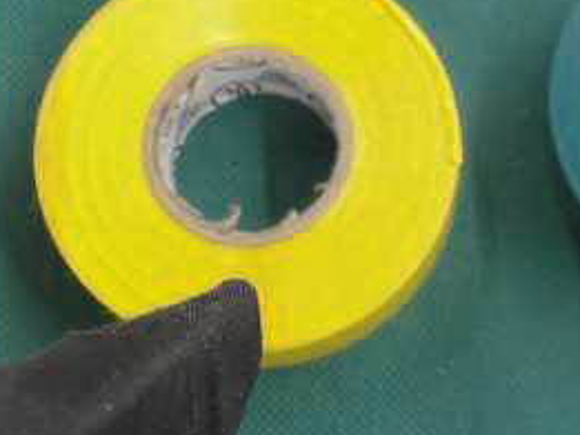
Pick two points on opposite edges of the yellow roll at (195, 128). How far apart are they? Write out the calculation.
Real size ≈ 7.4 cm
Edges: (51, 81), (452, 213)
Size in the image = sqrt((452 - 51)^2 + (213 - 81)^2) = 422 px
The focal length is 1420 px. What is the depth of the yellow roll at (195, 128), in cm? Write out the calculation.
Depth = focal length * real size / size in the image = 1420 * 7.4 / 422 = 24.9 cm
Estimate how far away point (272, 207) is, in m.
0.259
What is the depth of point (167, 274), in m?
0.239
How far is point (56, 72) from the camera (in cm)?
24.7
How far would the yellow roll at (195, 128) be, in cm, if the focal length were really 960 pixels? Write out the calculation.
Depth = focal length * real size / size in the image = 960 * 7.4 / 422 = 16.8 cm
